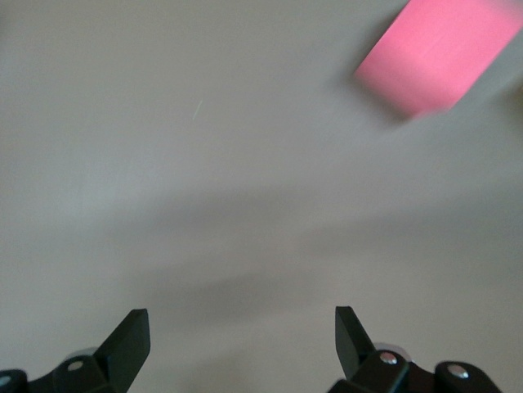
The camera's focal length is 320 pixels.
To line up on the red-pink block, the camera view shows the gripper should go up.
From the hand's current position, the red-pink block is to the right.
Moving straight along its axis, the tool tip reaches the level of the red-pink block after 50 millimeters.
